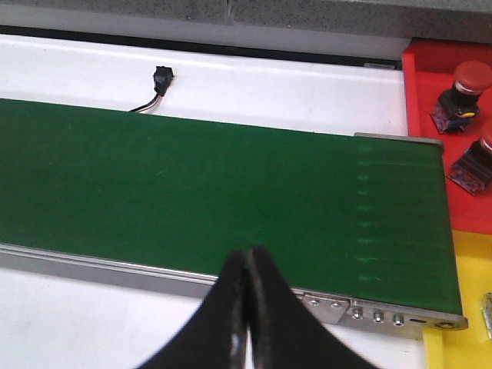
If motion from the green conveyor belt at (159, 191)'s position to the red button at (473, 74)'s position continued one more equal step, would it end up to the right or left of the red button at (473, 74)?
right
After the wrist spins the camera 360 degrees about its viewing axis, where does the green conveyor belt at (159, 191) appear, right or left?
left
Turn this picture through a half turn: is the red tray at (431, 61) then on the left or right of it?
left
If you slide a card upward over the picture from the bottom, which of the red button at (473, 74) or the green conveyor belt at (159, 191) disappears sooner?
the green conveyor belt
Treated as a south-up map, would the green conveyor belt at (159, 191) lie to the north of the red button at (473, 74)?
yes
Taking min over x of the image's centre point and the red button at (473, 74), which would be picked, the object or the centre?
the centre
